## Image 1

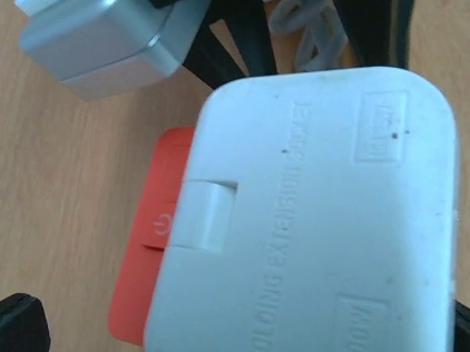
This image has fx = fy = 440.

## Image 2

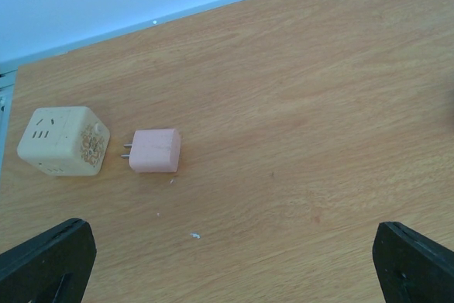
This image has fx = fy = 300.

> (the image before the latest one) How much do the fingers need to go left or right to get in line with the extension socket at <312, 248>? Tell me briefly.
1.4 centimeters right or so.
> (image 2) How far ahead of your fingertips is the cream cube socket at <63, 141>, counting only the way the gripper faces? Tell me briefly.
17.1 centimeters forward.
